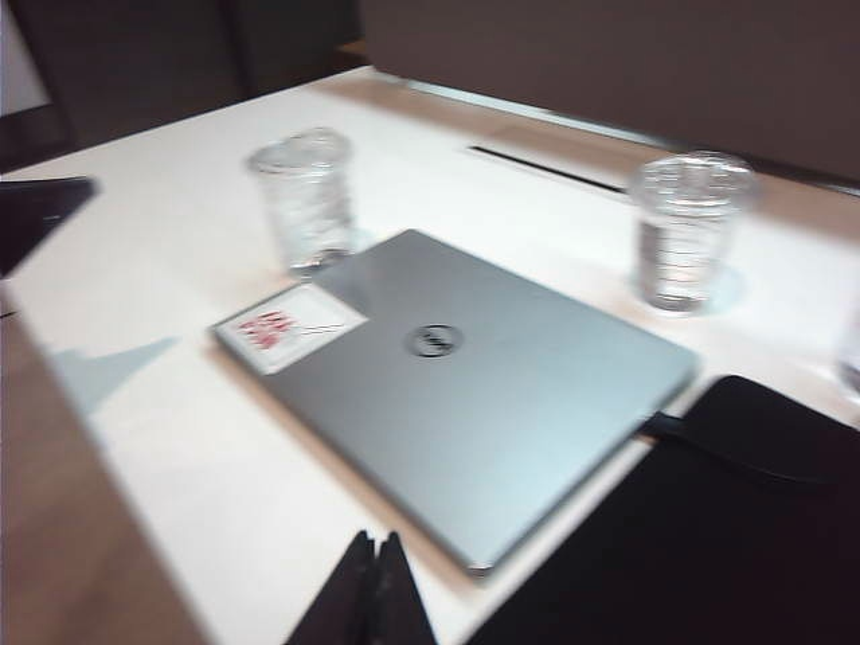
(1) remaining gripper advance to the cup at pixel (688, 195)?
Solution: Roughly 37.6 cm ahead of the tips.
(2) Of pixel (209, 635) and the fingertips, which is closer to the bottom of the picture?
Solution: Pixel (209, 635) is closer to the bottom edge than the fingertips.
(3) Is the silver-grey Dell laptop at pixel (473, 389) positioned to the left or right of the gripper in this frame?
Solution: I'm going with right.
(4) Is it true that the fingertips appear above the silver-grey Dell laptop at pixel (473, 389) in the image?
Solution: No.
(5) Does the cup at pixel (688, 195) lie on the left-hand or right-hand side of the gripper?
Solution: I'm going with right.
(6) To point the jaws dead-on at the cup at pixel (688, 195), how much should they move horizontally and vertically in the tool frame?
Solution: Move 18.6 cm right and 7.6 cm down.
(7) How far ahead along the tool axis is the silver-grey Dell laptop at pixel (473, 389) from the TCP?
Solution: 27.8 cm more.
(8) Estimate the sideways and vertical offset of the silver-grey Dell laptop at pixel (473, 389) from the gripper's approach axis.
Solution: It's 2.8 cm right and 18.3 cm down.
